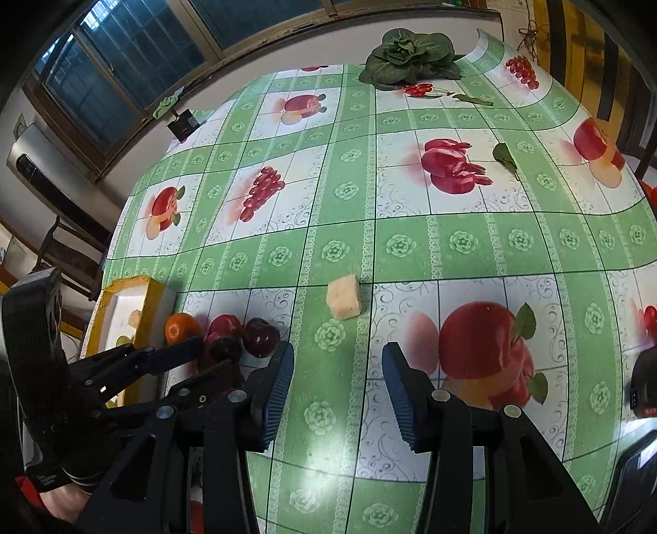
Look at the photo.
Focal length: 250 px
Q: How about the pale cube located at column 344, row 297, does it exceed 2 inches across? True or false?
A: false
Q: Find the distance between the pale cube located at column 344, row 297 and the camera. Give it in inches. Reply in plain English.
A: The camera is separated from the pale cube located at column 344, row 297 by 6.2 inches.
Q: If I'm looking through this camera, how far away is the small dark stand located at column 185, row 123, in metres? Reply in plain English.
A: Relative to the camera, the small dark stand located at column 185, row 123 sits at a depth of 0.379 metres.
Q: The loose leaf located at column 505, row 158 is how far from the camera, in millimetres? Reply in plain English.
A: The estimated depth of the loose leaf located at column 505, row 158 from the camera is 189 millimetres.
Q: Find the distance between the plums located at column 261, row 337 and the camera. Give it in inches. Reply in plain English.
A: Measured from the camera, the plums located at column 261, row 337 is 6.6 inches away.
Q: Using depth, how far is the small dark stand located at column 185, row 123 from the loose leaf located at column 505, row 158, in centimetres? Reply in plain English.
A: The distance separating the small dark stand located at column 185, row 123 and the loose leaf located at column 505, row 158 is roughly 55.8 centimetres.
